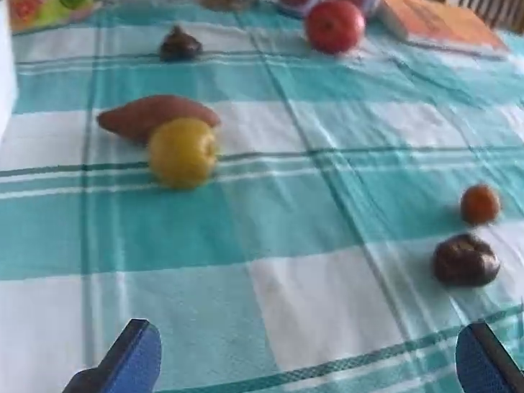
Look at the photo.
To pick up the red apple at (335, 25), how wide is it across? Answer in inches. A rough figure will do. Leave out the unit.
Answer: 3
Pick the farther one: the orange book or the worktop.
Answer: orange book
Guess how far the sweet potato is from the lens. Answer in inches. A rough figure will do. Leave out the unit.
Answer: 12
